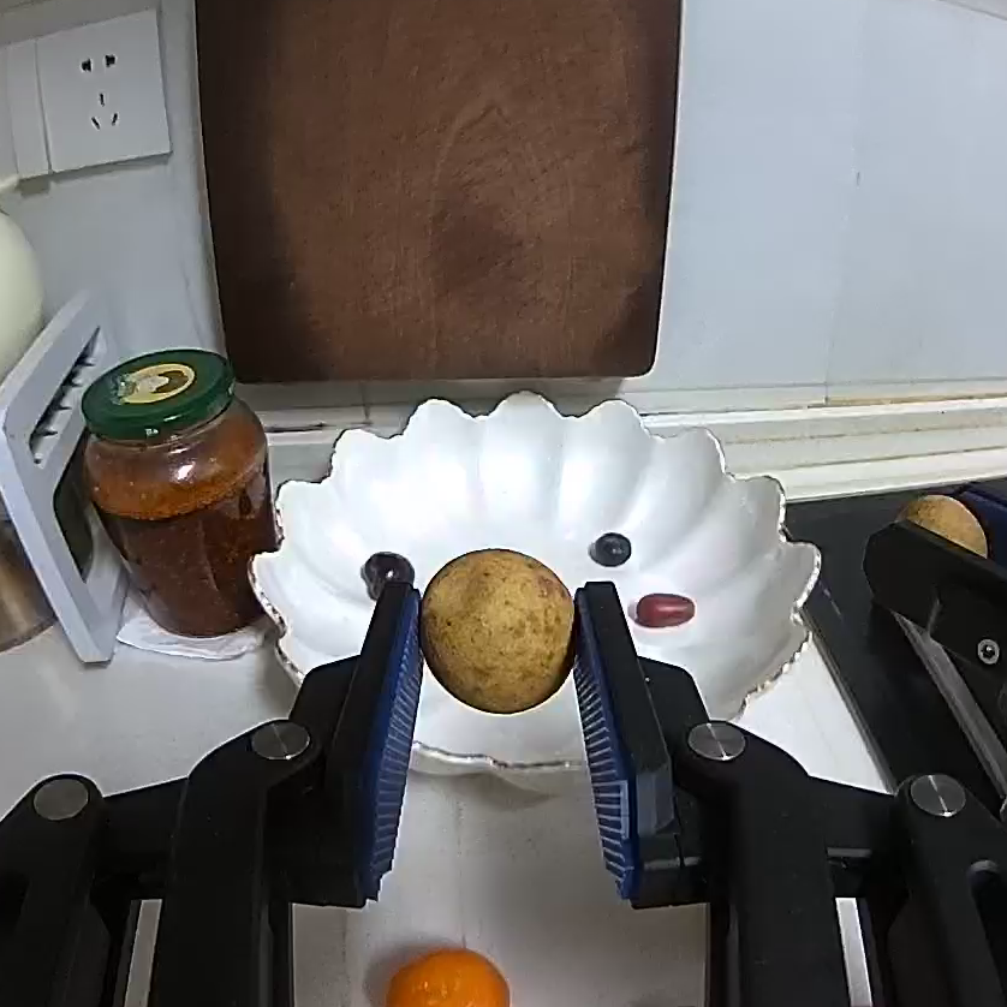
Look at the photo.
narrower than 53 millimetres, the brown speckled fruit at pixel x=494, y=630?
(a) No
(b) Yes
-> b
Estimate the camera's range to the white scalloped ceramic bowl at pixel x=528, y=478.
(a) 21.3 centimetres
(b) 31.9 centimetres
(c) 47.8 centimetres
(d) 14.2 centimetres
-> c
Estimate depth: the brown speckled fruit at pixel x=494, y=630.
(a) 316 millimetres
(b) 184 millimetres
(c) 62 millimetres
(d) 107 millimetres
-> d
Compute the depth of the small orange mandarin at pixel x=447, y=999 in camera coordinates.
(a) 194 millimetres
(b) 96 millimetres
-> a
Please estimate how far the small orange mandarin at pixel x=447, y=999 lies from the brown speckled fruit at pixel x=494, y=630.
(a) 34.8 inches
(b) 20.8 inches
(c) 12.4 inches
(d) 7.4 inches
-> d
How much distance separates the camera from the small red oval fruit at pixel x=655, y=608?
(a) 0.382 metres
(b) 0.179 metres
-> a
